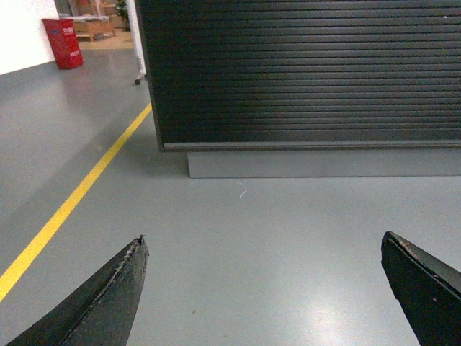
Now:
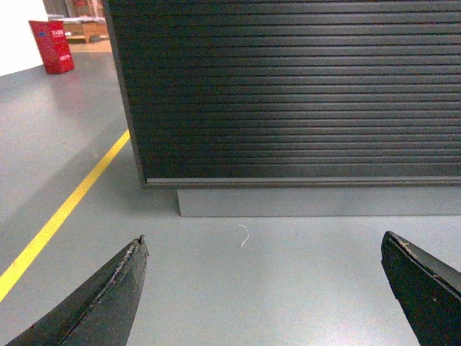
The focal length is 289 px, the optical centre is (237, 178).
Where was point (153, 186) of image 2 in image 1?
[169, 149]
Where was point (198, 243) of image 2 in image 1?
[207, 197]
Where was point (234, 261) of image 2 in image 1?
[237, 209]
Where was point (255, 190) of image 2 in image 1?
[253, 155]
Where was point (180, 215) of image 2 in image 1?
[189, 177]
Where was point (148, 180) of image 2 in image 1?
[165, 145]
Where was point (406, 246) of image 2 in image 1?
on the gripper
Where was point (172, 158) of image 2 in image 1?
[186, 126]
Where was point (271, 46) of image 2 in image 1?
[265, 33]
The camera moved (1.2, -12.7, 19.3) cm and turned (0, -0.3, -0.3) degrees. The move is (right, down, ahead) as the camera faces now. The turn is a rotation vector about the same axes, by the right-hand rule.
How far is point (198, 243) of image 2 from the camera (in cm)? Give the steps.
Match in image 1: (207, 197)
Lens distortion: small
Without the rotation = (207, 197) rotated by (0, 0.3, 0.3) degrees = (208, 197)
Parallax in y = 197 − 243 = -46 px
Pixels from centre = 197 − 178 = 19 px
Depth = (focal length × move down − pixels from centre × move ahead) ÷ parallax = (289 × (-12.7) − 19 × 19.3) ÷ (-46) = (-3670.3 − 366.7) ÷ (-46) = -4037 ÷ (-46) = 87.8 cm
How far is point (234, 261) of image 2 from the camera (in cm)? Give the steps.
Match in image 1: (237, 209)
Lens distortion: small
Without the rotation = (237, 209) rotated by (0, 0.3, 0.3) degrees = (238, 209)
Parallax in y = 209 − 261 = -52 px
Pixels from centre = 209 − 178 = 31 px
Depth = (focal length × move down − pixels from centre × move ahead) ÷ parallax = (289 × (-12.7) − 31 × 19.3) ÷ (-52) = (-3670.3 − 598.3) ÷ (-52) = -4268.6 ÷ (-52) = 82.1 cm
